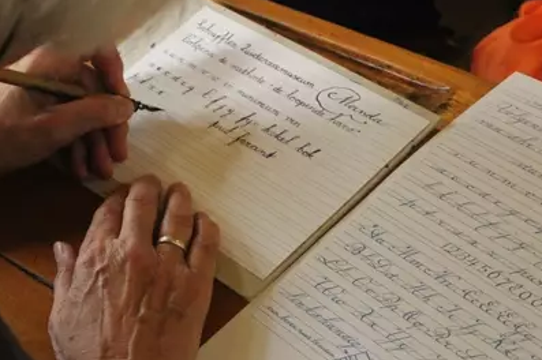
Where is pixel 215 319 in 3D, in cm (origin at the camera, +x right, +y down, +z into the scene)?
(-4, 11, 77)

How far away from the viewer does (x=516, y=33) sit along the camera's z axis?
115 cm

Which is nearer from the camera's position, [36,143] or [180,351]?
[180,351]

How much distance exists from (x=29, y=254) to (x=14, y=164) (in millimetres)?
105

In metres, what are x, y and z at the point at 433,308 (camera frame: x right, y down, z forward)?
(0.12, 0.09, 0.73)

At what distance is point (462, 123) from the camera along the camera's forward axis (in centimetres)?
86

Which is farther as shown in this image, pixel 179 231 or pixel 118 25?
pixel 179 231

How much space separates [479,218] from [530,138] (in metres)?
0.10

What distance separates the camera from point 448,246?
0.77 m

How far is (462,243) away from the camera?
0.77 m

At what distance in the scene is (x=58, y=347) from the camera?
758 millimetres

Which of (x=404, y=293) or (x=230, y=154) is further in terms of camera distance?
(x=230, y=154)

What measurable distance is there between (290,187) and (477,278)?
0.60ft

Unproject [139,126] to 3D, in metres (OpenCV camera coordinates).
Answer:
(-0.12, -0.05, 0.93)

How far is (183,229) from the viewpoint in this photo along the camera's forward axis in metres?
0.81

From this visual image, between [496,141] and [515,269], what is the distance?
136 millimetres

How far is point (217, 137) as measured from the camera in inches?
35.3

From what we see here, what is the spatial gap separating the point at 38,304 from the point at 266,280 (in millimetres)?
187

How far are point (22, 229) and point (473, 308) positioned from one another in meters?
0.39

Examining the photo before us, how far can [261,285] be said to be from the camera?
0.78 metres

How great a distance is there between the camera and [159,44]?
100cm
